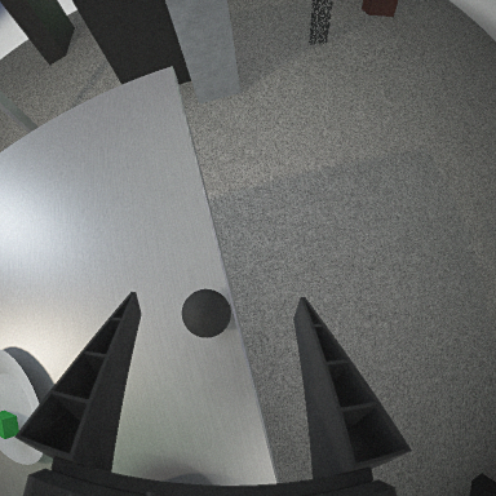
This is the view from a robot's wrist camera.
How far must the jaws travel forward to reach the level of the ball?
3.6 centimeters
Which way is the block from the gripper, left or right?
left
Please say if the plate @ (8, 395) is on the left or right of the tool.
left
Would moving the gripper 12 centimeters in its pointing direction leave it still before point (124, 138)?
yep
How much more forward travel do the fingers need to be level with point (120, 168)?
19.0 centimeters
Does reaching point (92, 163) mean moving the hand left or right?
left
does the gripper's pointing line pass within 5 centimeters of point (120, 168)
nope
